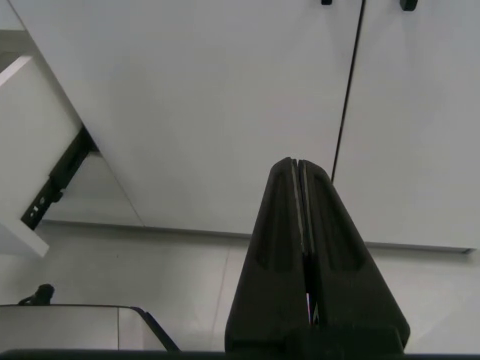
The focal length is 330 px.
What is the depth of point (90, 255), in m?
0.734
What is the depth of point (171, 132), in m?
0.464
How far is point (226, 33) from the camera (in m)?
0.342
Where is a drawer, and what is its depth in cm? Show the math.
Location: (17, 123)
Edge pixels: (20, 56), (20, 253)
Span in the image = 253 - 56 = 197 px
Real span ~ 24.7 cm
Depth = focal length * real span / span in the image = 330 * 24.7 / 197 = 41.4 cm
